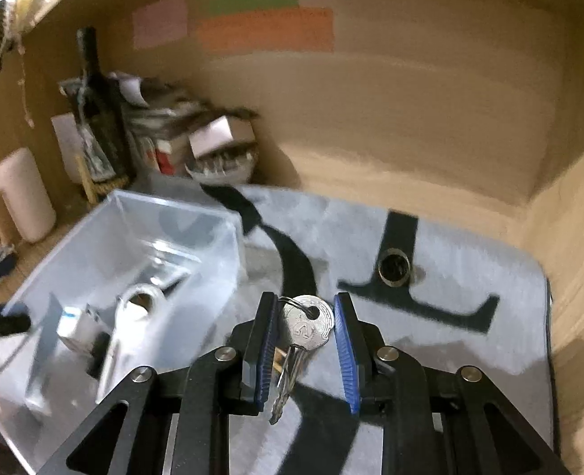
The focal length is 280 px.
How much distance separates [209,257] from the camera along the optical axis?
271 millimetres

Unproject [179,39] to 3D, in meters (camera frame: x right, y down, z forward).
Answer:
(-0.193, -0.329, 0.346)

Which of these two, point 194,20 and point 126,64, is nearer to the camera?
point 194,20

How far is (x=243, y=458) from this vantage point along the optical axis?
0.141m

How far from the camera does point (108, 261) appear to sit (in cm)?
26.3

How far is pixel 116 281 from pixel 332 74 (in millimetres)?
364

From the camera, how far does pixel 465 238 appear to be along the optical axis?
0.287 meters

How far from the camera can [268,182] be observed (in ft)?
1.487

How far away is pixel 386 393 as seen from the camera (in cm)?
6.5

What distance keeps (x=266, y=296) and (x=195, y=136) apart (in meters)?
0.327

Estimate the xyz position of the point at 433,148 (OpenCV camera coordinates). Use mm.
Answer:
(188, -118, 320)

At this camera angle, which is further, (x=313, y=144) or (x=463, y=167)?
(x=313, y=144)

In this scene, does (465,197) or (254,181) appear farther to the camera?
(254,181)

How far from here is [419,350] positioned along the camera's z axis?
8.01 inches

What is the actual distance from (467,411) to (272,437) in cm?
15.3

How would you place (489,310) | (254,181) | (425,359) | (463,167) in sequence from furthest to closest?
(254,181), (463,167), (489,310), (425,359)

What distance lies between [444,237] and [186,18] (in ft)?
1.650

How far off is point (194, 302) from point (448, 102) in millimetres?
369

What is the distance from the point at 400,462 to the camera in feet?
0.132

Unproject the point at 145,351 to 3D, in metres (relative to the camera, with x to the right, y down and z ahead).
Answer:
(-0.114, 0.088, 0.180)

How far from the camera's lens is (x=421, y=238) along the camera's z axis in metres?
0.302

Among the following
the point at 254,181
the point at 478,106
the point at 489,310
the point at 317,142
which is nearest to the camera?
the point at 489,310

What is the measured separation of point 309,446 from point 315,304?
4.59 inches
